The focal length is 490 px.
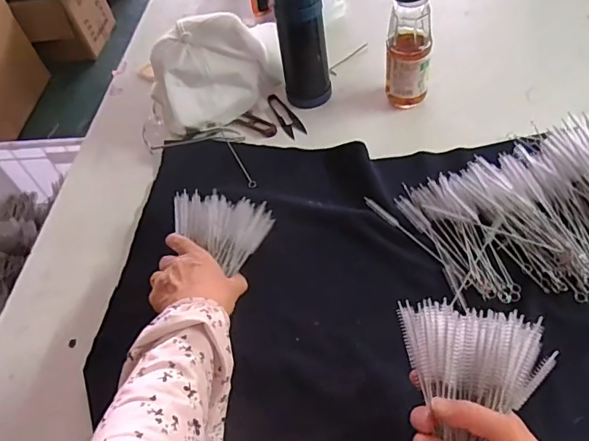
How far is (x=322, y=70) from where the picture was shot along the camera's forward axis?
708 millimetres

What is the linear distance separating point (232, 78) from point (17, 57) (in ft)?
5.048

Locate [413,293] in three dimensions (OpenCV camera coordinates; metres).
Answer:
(0.127, 0.078, 0.528)

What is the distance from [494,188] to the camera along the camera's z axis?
0.559 m

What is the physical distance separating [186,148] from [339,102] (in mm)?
239

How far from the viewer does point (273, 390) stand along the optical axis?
1.572ft

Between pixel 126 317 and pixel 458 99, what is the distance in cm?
54.7

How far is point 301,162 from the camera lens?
66.5 cm

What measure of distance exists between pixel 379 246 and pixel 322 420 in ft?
0.657

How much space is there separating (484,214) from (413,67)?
228 mm

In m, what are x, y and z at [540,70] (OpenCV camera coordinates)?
(0.364, -0.222, 0.729)

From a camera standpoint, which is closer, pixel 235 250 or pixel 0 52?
pixel 235 250

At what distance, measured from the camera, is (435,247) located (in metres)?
0.557

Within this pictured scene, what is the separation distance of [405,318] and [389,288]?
11.2cm

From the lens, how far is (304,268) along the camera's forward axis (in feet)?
1.840

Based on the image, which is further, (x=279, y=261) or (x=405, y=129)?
(x=405, y=129)

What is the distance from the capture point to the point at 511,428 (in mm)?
350

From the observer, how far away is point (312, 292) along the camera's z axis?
1.782 ft

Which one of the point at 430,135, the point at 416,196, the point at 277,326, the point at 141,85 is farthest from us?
the point at 141,85

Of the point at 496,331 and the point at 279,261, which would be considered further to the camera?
the point at 279,261

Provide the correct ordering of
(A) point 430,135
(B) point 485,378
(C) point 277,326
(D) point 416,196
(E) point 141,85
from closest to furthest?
(B) point 485,378
(C) point 277,326
(D) point 416,196
(A) point 430,135
(E) point 141,85

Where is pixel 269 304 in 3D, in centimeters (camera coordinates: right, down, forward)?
(-2.7, 9.1, 53.6)

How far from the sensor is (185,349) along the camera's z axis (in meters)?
0.391
